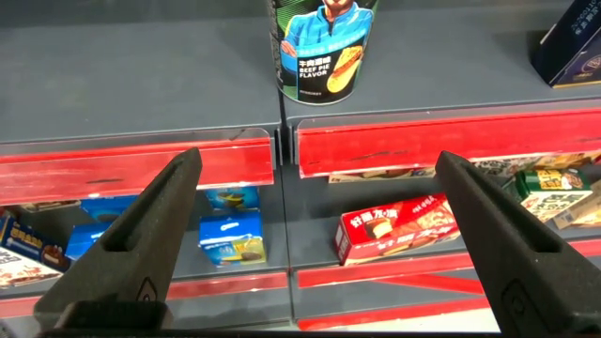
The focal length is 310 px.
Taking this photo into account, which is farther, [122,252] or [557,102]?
[557,102]

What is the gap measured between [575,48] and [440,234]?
0.364m

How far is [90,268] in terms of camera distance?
0.070m

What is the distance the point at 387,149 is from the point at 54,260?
534 mm

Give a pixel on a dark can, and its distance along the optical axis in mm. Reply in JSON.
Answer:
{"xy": [319, 47], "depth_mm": 187}

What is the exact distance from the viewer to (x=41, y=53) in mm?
262

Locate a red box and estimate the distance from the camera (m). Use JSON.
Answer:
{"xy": [399, 230], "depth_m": 0.465}

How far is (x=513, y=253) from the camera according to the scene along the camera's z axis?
8.0 cm

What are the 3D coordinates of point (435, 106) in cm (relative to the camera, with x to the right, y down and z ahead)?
(10.0, -4.5, 22.4)

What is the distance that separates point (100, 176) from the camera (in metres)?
0.227

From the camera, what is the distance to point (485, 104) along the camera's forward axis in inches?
8.85

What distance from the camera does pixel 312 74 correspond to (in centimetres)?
20.2

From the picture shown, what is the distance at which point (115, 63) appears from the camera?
255 mm

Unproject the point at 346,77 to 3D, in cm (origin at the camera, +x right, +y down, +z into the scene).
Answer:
(3.2, -6.2, 21.0)

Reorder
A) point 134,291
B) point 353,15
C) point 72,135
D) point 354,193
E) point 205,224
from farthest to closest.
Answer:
point 354,193, point 205,224, point 72,135, point 353,15, point 134,291

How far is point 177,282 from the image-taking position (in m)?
0.522

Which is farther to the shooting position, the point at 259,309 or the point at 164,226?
the point at 259,309

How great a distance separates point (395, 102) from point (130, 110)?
0.197 m

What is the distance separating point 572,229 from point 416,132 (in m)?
0.571
